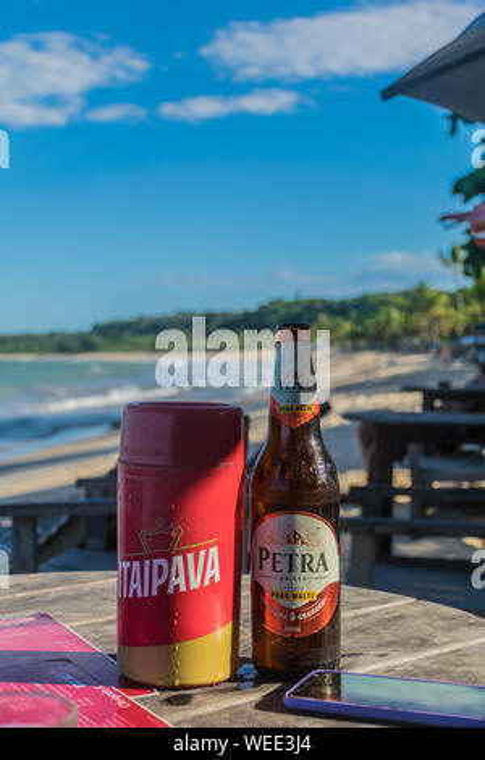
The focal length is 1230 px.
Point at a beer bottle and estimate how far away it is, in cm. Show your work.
Position in the image: (295, 524)
Opposite edges: (291, 324), (295, 670)
Size in pixels = sqrt((295 - 291)^2 + (670 - 324)^2) = 346 px
Physical size: about 23.2 cm
Distance = focal length * physical size / size in pixels = 1230 * 23.2 / 346 = 82.5 cm
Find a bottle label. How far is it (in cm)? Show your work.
Position in the image: (295, 573)
Opposite edges: (293, 513), (298, 636)
Size in pixels = sqrt((298 - 293)^2 + (636 - 513)^2) = 123 px
Physical size: about 8.2 cm
Distance = focal length * physical size / size in pixels = 1230 * 8.2 / 123 = 82.0 cm
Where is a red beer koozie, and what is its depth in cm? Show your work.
Position in the image: (180, 542)
Opposite edges: (177, 684), (183, 406)
Size in pixels = sqrt((183 - 177)^2 + (684 - 406)^2) = 278 px
Physical size: about 17.8 cm
Distance = focal length * physical size / size in pixels = 1230 * 17.8 / 278 = 78.8 cm
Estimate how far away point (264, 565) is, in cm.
82.3
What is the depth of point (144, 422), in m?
0.79
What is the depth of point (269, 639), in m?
0.83
